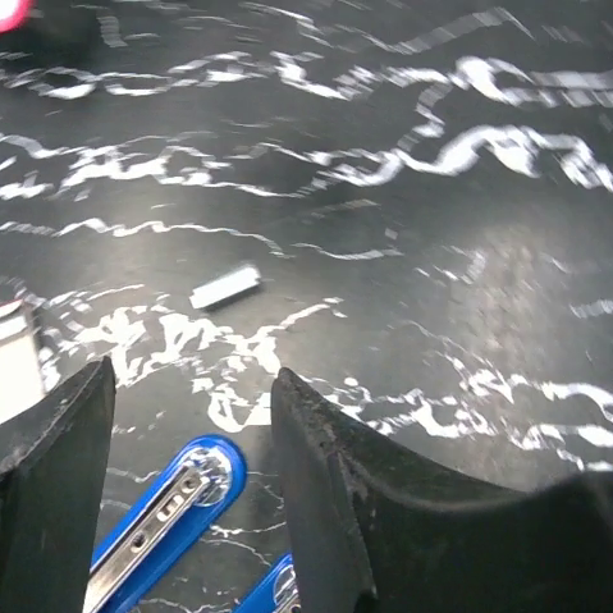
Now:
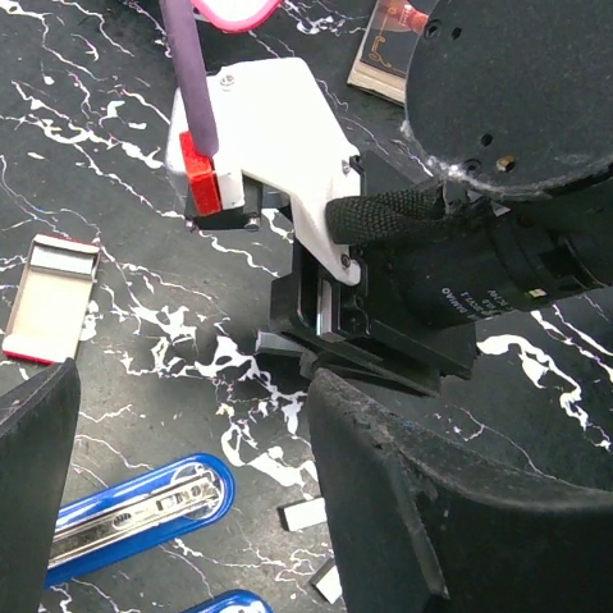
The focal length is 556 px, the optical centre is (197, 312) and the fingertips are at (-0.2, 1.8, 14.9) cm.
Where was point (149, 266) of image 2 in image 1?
[75, 288]
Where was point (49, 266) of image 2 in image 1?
out of view
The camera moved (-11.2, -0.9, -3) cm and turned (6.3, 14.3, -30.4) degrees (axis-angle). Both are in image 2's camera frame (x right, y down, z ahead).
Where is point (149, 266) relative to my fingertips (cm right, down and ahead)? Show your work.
Match in image 1: (75, 288)
Lens distortion: small
With the camera's turn undone = (75, 288) rotated by (-6.3, -14.3, 30.4) degrees = (-58, 246)
Disparity in x = -58 - 149 = -207 px
Pixels from centre = -58 - 197 = -255 px
Depth = (focal length * move right - pixels from centre * move ahead) / disparity = (556 * (-11.2) - (-255) * (-3)) / (-207) = (-6227.2 - 765) / (-207) = -6992.2 / (-207) = 33.8 cm
Right of the camera = (x - centre x) * depth / focal length = (149 - 197) * 33.8 / 556 = -2.9 cm
Down from the camera = (y - centre y) * depth / focal length = (266 - 312) * 33.8 / 556 = -2.8 cm
Offset = (right, down, depth) - fingertips = (-2.9, -2.8, 33.8) - (-0.2, 1.8, 14.9) = (-2.7, -4.6, 18.9) cm
Between the fingers? no
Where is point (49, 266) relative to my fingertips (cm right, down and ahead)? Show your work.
Match in image 1: out of view, so can't triangulate
Estimated depth ~ 31.8 cm
Right of the camera = (x - centre x) * depth / focal length = (49 - 197) * 31.8 / 556 = -8.5 cm
Down from the camera = (y - centre y) * depth / focal length = (266 - 312) * 31.8 / 556 = -2.6 cm
Offset = (right, down, depth) - fingertips = (-8.5, -2.6, 31.8) - (-0.2, 1.8, 14.9) = (-8.3, -4.4, 16.9) cm
Between the fingers? no
